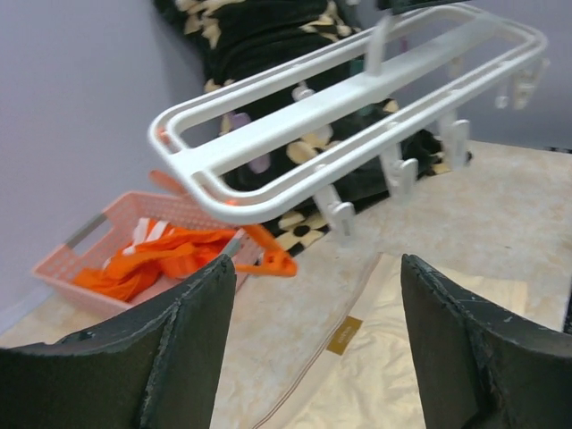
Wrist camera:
In the depth comparison of the spot at column 447, row 369 and the spot at column 231, row 137, the closer one is the spot at column 447, row 369.
Between the spot at column 309, row 339 and the spot at column 335, row 177, the distance is 31.1 cm.
The spot at column 320, row 40 lies at roughly 62.4 cm from the camera.
